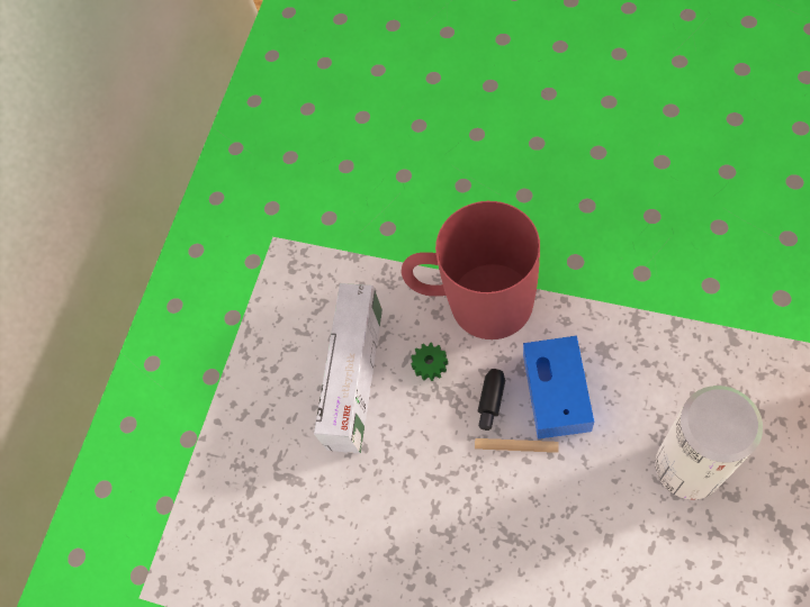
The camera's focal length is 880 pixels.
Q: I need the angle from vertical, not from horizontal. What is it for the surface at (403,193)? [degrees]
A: 90 deg
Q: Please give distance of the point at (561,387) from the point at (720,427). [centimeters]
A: 15.6 cm
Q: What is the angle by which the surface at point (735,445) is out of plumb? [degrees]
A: 90 deg
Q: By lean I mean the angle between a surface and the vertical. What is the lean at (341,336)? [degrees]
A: 90 deg
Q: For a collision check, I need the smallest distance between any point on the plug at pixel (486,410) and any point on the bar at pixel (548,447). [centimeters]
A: 0.7 cm
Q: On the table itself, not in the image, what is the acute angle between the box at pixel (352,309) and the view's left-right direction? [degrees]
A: 83 deg
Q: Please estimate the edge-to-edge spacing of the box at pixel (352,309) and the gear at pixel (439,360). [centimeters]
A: 3.3 cm
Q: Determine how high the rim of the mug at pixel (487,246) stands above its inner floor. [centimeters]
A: 10.6 cm
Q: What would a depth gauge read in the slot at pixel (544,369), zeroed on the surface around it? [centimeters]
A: 1.3 cm
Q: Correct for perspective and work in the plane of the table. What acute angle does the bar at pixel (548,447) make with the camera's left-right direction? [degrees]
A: 4 deg
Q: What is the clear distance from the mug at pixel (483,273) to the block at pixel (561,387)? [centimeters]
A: 1.9 cm
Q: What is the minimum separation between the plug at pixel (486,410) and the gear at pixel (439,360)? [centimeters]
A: 3.5 cm
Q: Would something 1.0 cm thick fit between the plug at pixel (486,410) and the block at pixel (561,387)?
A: Yes
